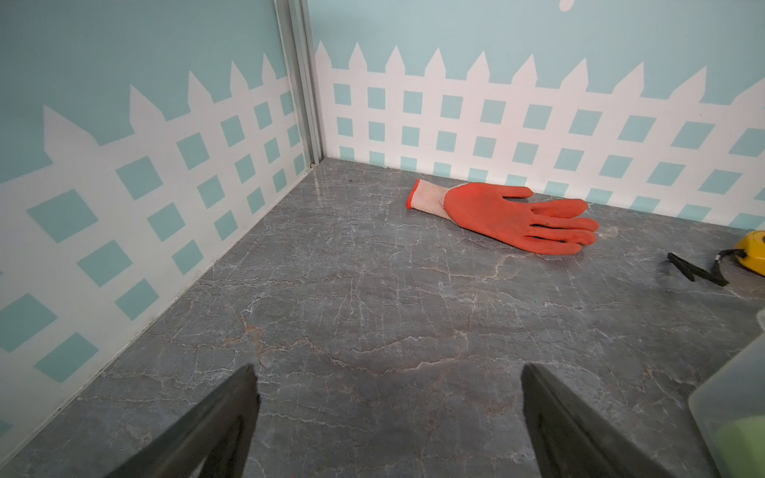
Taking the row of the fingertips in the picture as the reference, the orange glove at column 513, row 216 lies above it.
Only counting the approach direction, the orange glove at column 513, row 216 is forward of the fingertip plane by 23.9 cm.
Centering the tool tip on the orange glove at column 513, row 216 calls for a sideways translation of 15.7 cm right.
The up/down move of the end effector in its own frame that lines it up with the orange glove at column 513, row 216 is 4.4 cm down.
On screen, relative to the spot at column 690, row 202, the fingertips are lower.
